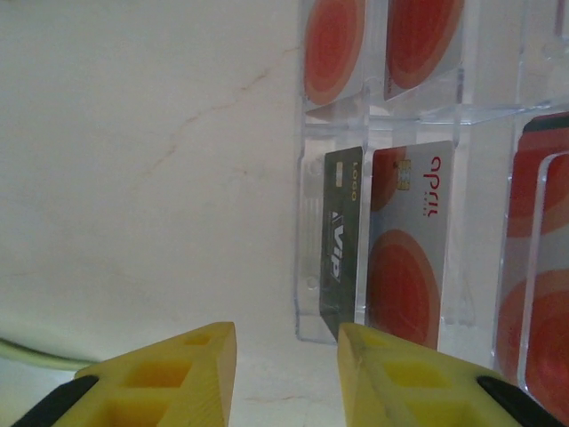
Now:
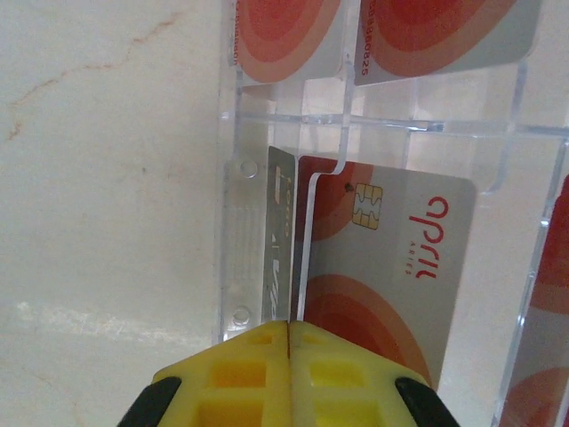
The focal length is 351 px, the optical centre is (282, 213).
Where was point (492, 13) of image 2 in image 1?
[443, 42]
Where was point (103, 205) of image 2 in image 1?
[219, 196]
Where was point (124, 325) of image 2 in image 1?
[230, 284]
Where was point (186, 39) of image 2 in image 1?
[273, 84]
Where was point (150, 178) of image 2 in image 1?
[249, 177]
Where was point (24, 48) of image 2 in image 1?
[180, 101]
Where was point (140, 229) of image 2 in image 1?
[242, 214]
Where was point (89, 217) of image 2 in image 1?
[210, 205]
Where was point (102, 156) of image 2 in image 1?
[220, 163]
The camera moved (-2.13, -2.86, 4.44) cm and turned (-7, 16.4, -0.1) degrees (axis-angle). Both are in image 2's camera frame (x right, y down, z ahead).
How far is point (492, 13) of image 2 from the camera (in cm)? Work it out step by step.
Match in image 1: (443, 42)
Lens distortion: small
With the camera's turn undone = (443, 42) rotated by (7, -16.4, 0.1) degrees = (340, 3)
Parallax in x = 340 - 492 = -152 px
Pixels from centre = 340 - 282 = 58 px
Depth = (focal length · move right - pixels from centre · move ahead) / parallax = (351 · (-2.13) - 58 · 4.44) / (-152) = (-747.63 - 257.52) / (-152) = -1005.15 / (-152) = 6.6 cm
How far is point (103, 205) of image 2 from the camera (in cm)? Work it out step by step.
Match in image 1: (219, 196)
Lens distortion: small
With the camera's turn undone = (219, 196) rotated by (7, -16.4, 0.1) degrees = (105, 148)
Parallax in y = 148 - 205 = -57 px
Pixels from centre = 148 - 213 = -65 px
Depth = (focal length · move down - pixels from centre · move ahead) / parallax = (351 · (-2.86) - (-65) · 4.44) / (-57) = (-1003.86 - (-288.6)) / (-57) = -715.26 / (-57) = 12.5 cm
